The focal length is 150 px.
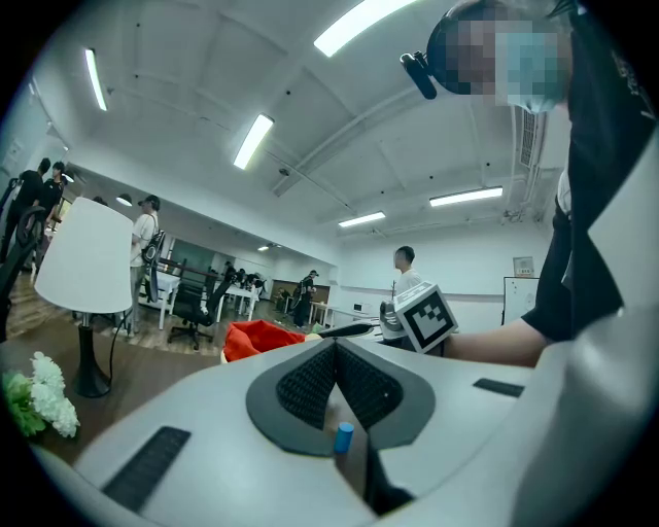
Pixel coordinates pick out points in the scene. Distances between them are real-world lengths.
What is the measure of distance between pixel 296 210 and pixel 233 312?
3.413m

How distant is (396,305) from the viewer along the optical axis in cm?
19.0

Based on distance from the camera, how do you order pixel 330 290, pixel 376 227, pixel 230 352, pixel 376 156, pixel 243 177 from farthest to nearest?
pixel 330 290
pixel 376 227
pixel 243 177
pixel 376 156
pixel 230 352

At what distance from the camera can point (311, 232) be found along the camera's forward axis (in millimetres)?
4562

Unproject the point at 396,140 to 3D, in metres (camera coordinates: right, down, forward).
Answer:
(1.057, -1.948, 2.010)

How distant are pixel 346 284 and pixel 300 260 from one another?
1.934m

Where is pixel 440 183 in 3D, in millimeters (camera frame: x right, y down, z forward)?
(2103, -1506, 2450)

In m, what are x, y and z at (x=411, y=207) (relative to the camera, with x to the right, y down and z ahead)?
(1.854, -1.256, 3.250)

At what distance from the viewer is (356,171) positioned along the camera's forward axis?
2845mm

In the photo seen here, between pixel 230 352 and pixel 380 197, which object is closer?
pixel 230 352

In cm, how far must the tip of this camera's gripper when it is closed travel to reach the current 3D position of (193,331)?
251.2

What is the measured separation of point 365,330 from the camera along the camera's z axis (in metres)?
0.232

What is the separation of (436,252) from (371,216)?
1.861 metres

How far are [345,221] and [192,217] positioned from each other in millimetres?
4961

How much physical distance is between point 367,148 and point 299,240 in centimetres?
284.8

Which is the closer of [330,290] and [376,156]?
[376,156]

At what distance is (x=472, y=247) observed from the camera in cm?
277.9

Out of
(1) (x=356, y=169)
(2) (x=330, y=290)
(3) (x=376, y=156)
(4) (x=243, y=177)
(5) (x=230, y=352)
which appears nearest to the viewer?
(5) (x=230, y=352)

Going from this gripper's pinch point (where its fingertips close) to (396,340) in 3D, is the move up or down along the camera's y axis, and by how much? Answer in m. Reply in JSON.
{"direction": "down", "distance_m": 0.044}

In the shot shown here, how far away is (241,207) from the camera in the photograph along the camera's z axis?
329.0 cm

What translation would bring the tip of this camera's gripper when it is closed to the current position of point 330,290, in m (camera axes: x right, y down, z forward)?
(-0.037, 0.885, 4.834)

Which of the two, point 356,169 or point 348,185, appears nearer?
point 356,169

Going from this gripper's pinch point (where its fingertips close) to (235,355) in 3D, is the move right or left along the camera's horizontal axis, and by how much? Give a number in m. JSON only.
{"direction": "left", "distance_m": 0.142}

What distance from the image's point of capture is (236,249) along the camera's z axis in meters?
4.917

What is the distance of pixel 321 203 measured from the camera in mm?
4031

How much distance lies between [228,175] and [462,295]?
594.6cm

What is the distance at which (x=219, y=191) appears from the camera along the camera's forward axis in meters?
2.932
